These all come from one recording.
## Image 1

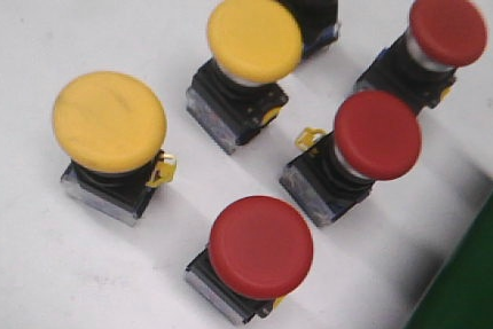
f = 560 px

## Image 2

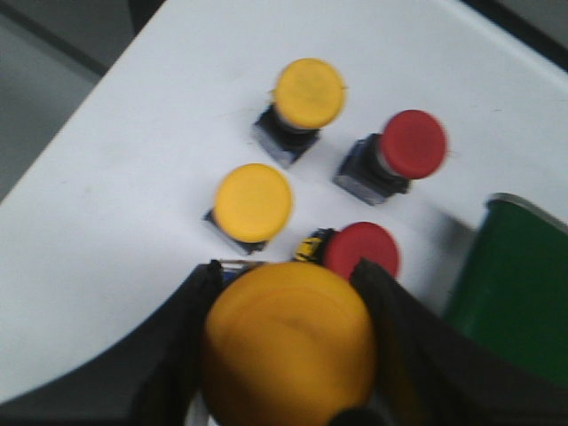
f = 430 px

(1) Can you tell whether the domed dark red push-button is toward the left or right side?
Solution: Right
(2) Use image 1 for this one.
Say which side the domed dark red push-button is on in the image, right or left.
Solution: Right
